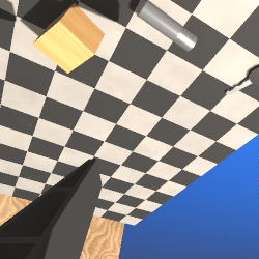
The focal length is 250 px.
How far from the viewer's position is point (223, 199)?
93.58 inches

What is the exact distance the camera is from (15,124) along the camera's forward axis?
1.082 feet

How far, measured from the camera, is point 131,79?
0.244 meters

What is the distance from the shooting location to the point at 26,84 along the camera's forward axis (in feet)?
0.901

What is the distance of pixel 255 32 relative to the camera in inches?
7.12

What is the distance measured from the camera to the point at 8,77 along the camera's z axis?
0.271 meters

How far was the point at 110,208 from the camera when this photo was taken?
1.597ft

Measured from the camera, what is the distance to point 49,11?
20.7 centimetres

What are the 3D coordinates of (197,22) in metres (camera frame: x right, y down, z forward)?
(0.056, -0.088, 0.186)

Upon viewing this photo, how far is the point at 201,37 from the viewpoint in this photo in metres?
0.195
